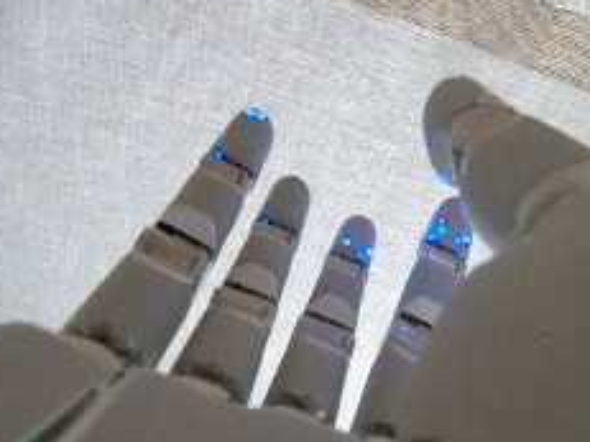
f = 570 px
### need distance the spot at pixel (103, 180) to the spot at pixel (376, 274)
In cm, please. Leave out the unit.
29.1

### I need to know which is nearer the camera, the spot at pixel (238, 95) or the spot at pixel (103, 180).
spot at pixel (238, 95)

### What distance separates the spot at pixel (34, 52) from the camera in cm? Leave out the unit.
53.9

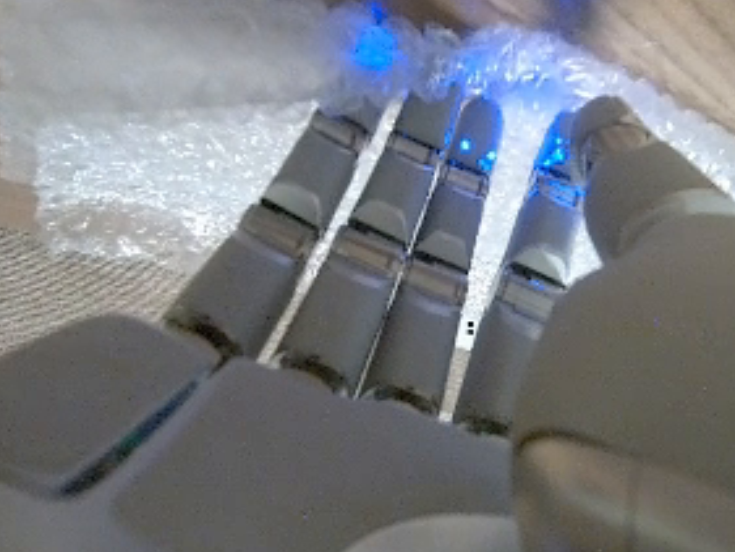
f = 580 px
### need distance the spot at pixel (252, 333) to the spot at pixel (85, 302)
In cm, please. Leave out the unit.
45.1

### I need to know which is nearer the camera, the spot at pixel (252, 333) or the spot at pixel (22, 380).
spot at pixel (22, 380)

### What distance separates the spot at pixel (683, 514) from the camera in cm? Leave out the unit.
4.4

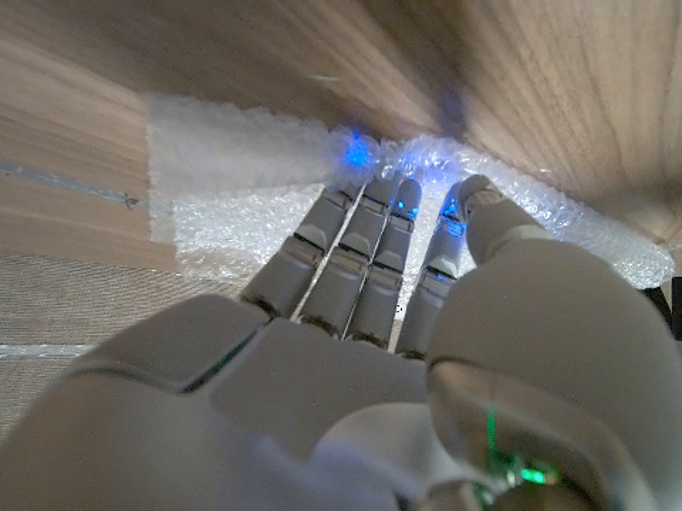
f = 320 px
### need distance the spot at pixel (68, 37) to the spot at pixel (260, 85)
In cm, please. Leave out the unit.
5.1

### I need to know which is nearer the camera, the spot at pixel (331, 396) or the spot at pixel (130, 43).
spot at pixel (331, 396)

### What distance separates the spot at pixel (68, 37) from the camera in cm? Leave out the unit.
10.5

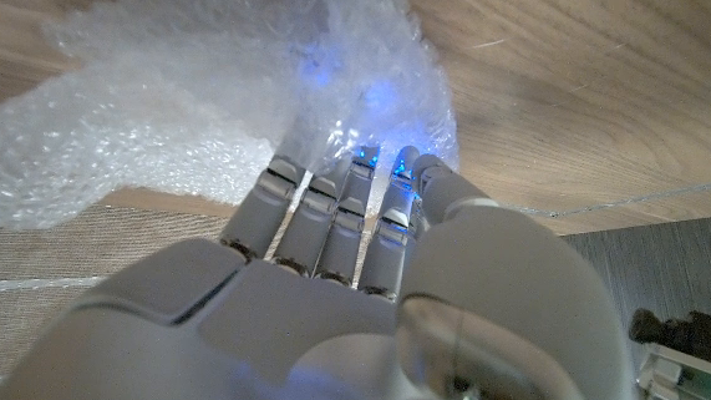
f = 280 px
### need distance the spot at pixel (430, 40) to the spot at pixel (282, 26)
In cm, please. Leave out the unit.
5.9

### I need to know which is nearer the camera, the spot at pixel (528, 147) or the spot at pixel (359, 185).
spot at pixel (359, 185)

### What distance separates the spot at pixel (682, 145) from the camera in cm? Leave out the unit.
19.5

